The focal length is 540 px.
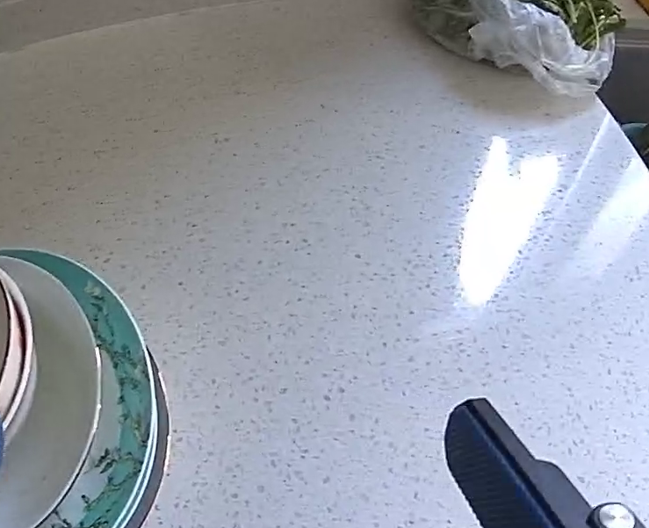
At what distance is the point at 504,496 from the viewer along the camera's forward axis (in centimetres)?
8.7

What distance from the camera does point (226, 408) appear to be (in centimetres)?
32.0

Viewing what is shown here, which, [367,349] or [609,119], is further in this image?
[609,119]

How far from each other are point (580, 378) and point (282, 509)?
0.721ft

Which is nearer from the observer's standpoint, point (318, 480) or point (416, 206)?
point (318, 480)

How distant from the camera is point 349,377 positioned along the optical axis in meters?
0.338

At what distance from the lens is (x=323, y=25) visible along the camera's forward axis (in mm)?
533

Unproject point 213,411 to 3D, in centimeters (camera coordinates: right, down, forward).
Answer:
(-6.6, 9.2, 31.9)

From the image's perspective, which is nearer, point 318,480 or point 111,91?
point 318,480

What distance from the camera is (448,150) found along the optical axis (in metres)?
0.445

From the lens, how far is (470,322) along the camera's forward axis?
364mm

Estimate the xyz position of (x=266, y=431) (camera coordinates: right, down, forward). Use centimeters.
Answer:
(-3.3, 10.2, 31.5)

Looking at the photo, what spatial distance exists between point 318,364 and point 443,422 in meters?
0.089

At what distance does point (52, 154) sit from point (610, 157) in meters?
0.519

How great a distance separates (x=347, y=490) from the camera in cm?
29.9

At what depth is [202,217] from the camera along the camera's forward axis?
1.299 feet

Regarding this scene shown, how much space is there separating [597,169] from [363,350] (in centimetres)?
28.8

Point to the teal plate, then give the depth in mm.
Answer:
[115,378], 298 mm
